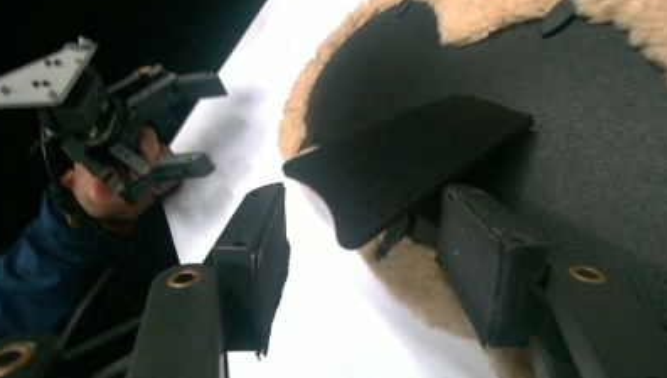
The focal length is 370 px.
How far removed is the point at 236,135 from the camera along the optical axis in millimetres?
339

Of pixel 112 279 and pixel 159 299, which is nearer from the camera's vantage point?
pixel 159 299

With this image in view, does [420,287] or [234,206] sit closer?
[420,287]

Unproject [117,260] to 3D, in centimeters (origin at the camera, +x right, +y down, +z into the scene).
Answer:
(-23.0, 7.6, 38.8)

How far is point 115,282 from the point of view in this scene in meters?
0.395

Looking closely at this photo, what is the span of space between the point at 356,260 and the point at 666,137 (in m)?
0.120

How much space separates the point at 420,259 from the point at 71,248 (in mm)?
385

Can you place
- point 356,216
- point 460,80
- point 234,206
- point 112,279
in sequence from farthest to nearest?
point 112,279, point 234,206, point 460,80, point 356,216

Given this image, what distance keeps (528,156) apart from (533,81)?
34 mm

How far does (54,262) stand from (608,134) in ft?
1.491

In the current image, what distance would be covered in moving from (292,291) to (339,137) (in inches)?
3.34

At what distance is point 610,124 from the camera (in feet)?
0.323

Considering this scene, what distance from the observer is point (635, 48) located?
0.330 feet

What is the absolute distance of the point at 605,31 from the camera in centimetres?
10.9

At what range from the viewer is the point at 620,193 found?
3.58 inches

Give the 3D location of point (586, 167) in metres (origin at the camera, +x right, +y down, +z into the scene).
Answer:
(0.069, -0.006, 0.099)

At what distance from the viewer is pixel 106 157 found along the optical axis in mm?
301

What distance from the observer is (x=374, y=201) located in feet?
0.287

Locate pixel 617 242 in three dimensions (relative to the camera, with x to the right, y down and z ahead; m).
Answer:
(0.063, 0.012, 0.081)

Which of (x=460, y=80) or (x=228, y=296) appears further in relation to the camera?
(x=460, y=80)

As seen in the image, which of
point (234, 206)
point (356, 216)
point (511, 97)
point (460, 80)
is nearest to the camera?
point (356, 216)

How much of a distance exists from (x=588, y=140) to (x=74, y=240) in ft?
1.395

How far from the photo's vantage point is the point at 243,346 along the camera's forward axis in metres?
0.072
